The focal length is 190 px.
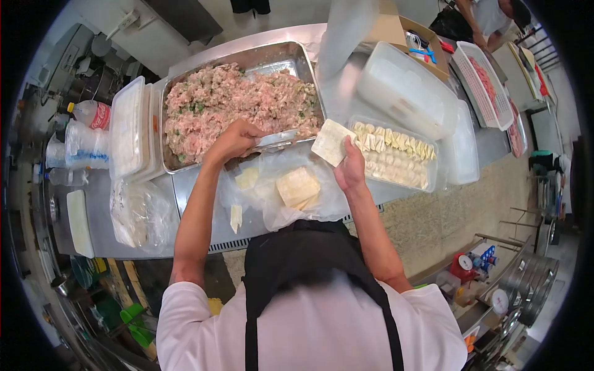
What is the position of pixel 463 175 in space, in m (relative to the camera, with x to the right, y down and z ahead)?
(0.612, -0.036, 0.494)

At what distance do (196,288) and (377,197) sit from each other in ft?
1.755

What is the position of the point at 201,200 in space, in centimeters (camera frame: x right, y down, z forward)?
(-18.1, 3.0, 32.9)

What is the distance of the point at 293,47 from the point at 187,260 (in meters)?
0.605

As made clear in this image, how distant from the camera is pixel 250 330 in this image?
161mm

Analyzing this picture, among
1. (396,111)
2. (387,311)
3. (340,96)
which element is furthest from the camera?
(340,96)

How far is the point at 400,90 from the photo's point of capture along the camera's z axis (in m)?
0.469

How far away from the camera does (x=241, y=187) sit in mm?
511

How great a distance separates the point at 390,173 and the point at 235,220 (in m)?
0.467

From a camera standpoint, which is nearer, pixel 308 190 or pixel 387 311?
pixel 387 311

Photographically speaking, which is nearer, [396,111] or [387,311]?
[387,311]

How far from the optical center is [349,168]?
14.55 inches

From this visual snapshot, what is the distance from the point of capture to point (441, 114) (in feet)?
1.507

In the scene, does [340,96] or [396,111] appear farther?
[340,96]

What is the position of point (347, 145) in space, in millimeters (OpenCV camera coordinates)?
(105, -82, 377)

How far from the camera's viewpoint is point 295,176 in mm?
488

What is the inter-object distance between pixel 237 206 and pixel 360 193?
1.100 ft

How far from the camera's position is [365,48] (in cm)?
47.9

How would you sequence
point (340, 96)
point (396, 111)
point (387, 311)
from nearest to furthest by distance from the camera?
point (387, 311)
point (396, 111)
point (340, 96)

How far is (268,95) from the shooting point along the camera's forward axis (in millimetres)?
454

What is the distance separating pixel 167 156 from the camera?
474 millimetres

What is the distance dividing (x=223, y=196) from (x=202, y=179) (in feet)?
0.674

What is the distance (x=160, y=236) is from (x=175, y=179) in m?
0.191
